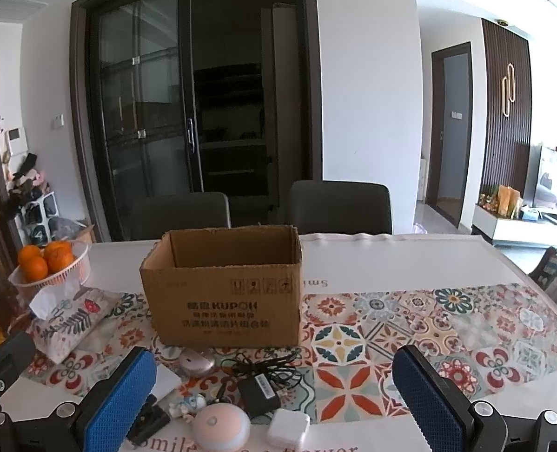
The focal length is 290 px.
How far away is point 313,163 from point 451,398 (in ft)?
5.193

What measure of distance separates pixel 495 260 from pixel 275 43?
1.643 m

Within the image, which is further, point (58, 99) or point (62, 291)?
point (58, 99)

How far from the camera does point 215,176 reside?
6.374 ft

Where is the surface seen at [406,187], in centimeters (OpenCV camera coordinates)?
(77.9, -25.4, 162.5)

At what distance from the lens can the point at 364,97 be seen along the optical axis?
4.715ft

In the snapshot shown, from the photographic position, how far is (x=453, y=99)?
9.821 ft

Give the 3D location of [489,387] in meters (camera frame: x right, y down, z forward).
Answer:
(0.332, 0.232, 0.299)

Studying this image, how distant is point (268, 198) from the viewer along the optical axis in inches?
78.35

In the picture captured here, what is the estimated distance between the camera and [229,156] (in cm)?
189.2

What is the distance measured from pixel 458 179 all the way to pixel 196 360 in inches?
148.71

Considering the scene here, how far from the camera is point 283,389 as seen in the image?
1.139 feet

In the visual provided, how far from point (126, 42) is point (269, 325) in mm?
1945

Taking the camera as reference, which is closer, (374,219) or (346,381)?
(346,381)

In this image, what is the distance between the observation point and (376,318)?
483 millimetres

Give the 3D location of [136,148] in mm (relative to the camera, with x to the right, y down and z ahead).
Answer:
(-917, -532, 1671)

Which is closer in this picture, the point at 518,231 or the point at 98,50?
the point at 98,50

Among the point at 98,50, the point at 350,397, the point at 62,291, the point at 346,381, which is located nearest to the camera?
the point at 350,397

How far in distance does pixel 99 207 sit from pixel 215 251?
169.2cm

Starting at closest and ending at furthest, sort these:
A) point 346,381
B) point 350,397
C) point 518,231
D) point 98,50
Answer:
1. point 350,397
2. point 346,381
3. point 98,50
4. point 518,231

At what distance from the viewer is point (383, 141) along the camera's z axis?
152.7 cm

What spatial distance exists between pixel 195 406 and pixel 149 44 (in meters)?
1.919

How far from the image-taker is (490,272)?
600 mm
